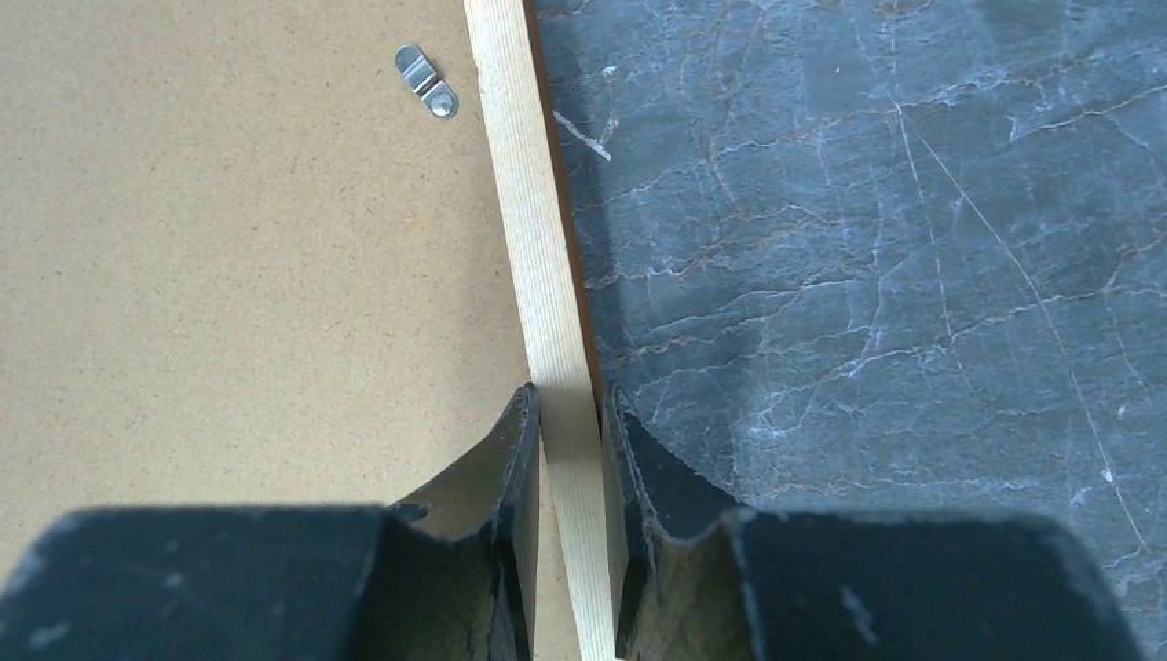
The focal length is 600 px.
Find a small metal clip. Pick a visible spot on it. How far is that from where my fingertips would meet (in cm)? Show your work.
Where the fingertips would meet: pixel (574, 399), depth ~ 15.0 cm
Small metal clip: pixel (414, 68), depth ~ 15.6 cm
Ahead = object depth - fingertip depth = 15.6 - 15.0 = 0.6 cm
Right of the fingertips ~ -4.2 cm
Down from the fingertips ~ -8.7 cm
Straight-line distance = sqrt(ahead**2 + right**2 + down**2) = sqrt(0.6**2 + (-4.2)**2 + (-8.7)**2) = 9.7 cm
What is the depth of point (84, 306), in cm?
17.3
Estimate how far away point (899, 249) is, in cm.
15.2
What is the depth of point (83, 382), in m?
0.174
